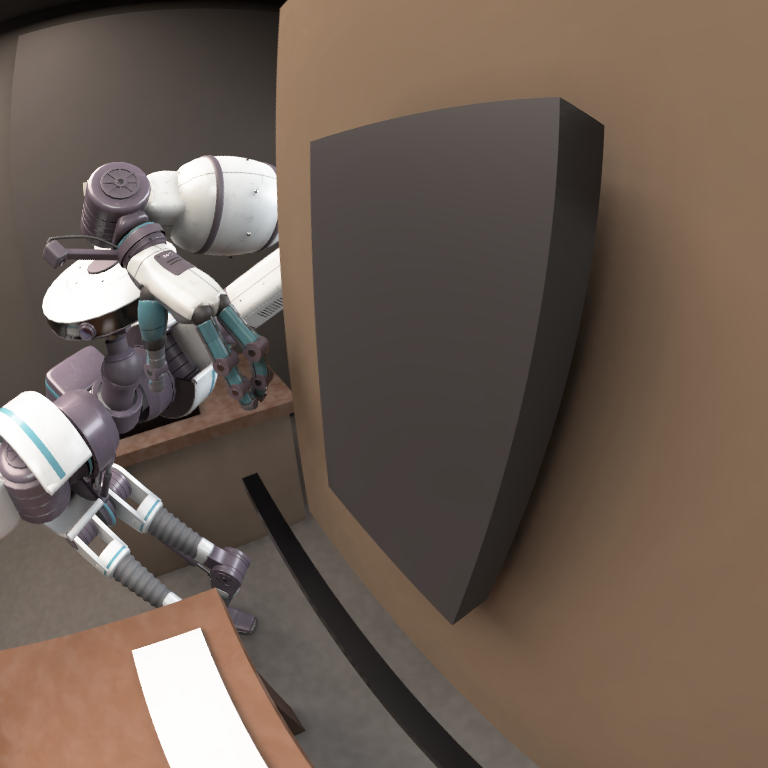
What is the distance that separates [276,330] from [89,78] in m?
1.722

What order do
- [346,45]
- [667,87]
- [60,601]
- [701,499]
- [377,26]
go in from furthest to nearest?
[60,601] > [346,45] > [377,26] > [701,499] > [667,87]

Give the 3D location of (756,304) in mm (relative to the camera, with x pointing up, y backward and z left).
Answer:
(25, -75, -118)

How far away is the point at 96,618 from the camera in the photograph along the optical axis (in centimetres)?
105.3

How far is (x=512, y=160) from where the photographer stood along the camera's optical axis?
0.089 m

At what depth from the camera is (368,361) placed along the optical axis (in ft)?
0.612

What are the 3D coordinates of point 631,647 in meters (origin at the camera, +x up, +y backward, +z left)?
(-0.144, -0.137, -0.135)

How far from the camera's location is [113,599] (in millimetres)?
1160

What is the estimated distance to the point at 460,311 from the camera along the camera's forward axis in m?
0.125

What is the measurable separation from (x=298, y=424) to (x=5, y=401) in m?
2.093

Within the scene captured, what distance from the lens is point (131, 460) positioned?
1.051 metres

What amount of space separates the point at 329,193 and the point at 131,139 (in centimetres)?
180.0

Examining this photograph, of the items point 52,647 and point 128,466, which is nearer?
point 52,647

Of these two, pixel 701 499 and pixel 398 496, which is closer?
pixel 701 499

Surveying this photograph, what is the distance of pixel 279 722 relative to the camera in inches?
13.57

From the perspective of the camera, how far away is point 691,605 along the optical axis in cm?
10.7

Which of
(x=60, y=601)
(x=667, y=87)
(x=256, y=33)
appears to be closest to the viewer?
(x=667, y=87)

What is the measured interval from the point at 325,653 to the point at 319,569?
15.75 inches

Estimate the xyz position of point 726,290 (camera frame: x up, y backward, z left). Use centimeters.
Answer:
(3.0, -8.3, -11.1)

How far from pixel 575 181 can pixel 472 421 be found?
0.089 m

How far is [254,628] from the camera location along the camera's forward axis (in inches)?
46.15

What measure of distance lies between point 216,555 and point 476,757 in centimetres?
107.5
